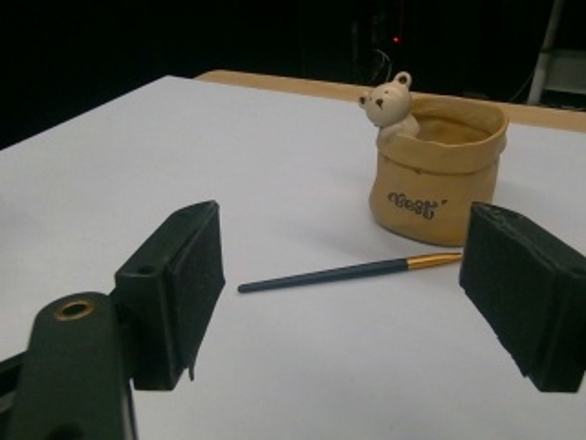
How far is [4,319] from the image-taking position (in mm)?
271

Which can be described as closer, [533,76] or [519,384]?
[519,384]

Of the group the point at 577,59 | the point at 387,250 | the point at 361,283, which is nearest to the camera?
the point at 361,283

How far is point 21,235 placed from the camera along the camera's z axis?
34.9cm

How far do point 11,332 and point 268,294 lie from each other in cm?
16.6

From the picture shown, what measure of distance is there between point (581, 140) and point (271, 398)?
34.4cm

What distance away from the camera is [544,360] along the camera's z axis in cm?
7.1

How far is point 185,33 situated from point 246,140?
36.09 inches

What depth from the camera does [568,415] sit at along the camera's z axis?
0.557ft

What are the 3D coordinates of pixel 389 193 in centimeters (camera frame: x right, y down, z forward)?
(6.3, -1.7, 25.9)

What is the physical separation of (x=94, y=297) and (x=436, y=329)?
0.624 ft

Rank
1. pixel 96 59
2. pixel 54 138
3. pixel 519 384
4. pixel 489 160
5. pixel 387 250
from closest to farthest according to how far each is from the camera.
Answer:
1. pixel 519 384
2. pixel 489 160
3. pixel 387 250
4. pixel 54 138
5. pixel 96 59

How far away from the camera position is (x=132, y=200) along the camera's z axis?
36.9 cm

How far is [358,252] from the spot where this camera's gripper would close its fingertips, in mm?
164

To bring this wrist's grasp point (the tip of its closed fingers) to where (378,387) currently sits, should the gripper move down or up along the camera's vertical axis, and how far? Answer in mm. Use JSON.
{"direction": "down", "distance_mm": 77}

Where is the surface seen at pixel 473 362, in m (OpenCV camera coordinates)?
(0.091, 0.072, 0.197)

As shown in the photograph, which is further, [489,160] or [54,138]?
[54,138]

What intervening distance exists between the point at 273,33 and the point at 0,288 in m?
1.41

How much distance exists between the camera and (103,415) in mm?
47

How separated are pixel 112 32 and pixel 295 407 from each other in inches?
42.33

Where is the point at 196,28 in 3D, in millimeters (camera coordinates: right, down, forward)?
(-288, -575, 1205)

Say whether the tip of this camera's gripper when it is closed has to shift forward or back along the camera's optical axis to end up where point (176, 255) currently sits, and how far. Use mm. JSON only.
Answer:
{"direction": "back", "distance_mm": 37}

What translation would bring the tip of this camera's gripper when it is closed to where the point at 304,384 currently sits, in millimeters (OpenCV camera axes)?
(-8, 77, 90)

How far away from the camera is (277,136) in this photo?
433 millimetres

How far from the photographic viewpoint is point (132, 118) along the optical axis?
0.54m

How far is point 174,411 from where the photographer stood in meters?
0.20

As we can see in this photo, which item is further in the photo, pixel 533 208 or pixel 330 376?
pixel 533 208
